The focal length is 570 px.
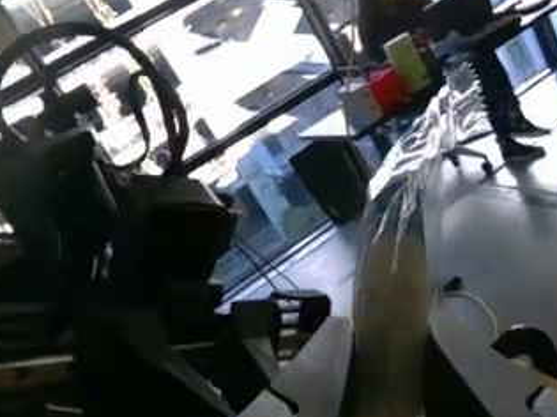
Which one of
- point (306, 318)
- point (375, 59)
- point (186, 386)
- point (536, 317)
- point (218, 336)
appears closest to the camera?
point (186, 386)

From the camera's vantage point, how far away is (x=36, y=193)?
1.045 feet

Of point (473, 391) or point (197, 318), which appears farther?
point (197, 318)

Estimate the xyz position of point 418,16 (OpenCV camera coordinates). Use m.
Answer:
(0.634, -0.861, 2.574)

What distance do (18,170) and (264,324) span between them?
0.497ft

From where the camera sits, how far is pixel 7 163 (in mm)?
325

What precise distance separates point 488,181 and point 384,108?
1.222 meters

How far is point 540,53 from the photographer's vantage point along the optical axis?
3691 mm

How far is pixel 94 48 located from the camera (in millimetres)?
3513

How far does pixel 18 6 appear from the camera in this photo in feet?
11.031

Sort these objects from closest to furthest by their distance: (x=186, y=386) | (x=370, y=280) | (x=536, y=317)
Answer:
(x=370, y=280)
(x=186, y=386)
(x=536, y=317)

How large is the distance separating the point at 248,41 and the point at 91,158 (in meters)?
3.424

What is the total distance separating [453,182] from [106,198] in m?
3.276

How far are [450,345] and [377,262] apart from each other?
1.8 cm

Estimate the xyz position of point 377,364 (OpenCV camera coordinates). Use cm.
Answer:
(1.6, 2.5, 9.1)

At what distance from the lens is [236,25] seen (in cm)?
358.7

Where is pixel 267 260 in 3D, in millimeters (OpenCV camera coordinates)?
(-56, 338, 3703)

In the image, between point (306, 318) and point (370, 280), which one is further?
point (306, 318)

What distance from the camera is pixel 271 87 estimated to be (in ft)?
12.020

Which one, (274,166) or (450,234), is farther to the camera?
(274,166)

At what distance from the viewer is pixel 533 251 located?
7.513 feet

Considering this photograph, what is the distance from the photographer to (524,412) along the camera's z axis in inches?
2.48

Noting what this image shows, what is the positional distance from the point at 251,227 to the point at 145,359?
3.435 meters
